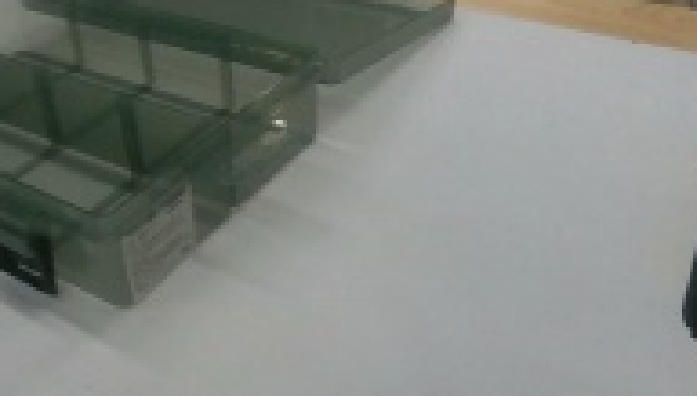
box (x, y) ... 52,125
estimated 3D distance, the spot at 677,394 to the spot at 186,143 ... 0.166 m
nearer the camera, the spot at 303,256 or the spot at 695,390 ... the spot at 695,390
